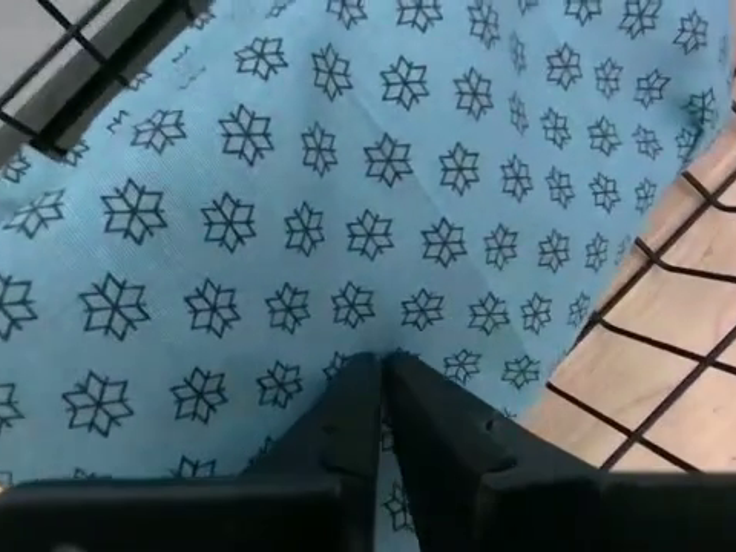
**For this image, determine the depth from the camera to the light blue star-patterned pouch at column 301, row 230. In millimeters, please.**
The depth is 96 mm.

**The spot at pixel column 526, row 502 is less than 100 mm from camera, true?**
yes

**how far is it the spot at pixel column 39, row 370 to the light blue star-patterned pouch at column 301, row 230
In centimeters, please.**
~5.1 cm

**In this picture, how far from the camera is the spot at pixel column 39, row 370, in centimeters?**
I'd estimate 7.9 cm.

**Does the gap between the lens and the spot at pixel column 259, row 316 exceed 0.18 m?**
no

